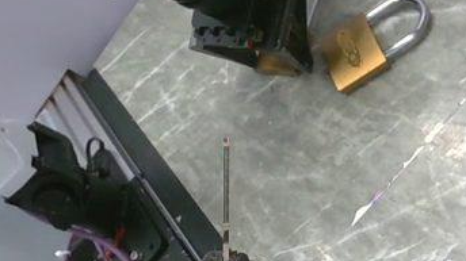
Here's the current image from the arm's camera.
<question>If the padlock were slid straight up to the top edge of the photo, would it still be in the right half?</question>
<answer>Yes.</answer>
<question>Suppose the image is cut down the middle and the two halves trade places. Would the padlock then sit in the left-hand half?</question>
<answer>Yes.</answer>
